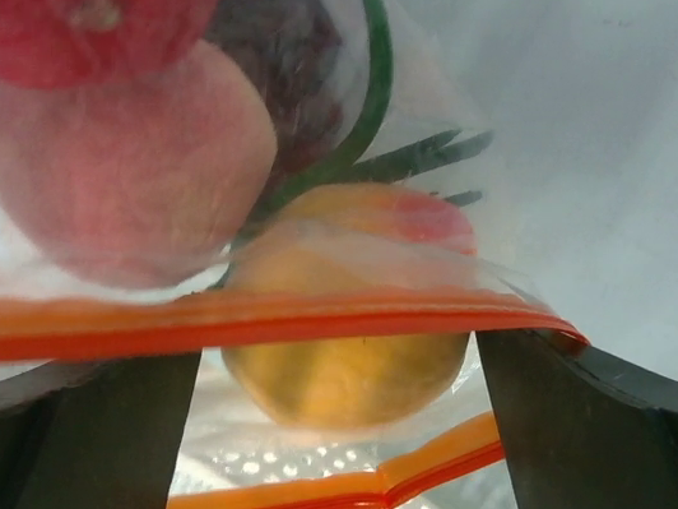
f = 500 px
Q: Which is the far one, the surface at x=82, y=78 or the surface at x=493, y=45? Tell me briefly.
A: The surface at x=493, y=45.
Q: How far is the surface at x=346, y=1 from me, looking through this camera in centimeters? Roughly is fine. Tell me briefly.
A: About 20 cm.
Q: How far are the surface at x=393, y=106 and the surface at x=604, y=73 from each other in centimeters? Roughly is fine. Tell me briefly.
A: Close to 8 cm.
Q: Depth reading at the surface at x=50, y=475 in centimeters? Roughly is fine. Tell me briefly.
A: That's 7 cm.
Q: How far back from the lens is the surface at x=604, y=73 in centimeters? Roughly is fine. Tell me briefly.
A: It's 18 cm away.
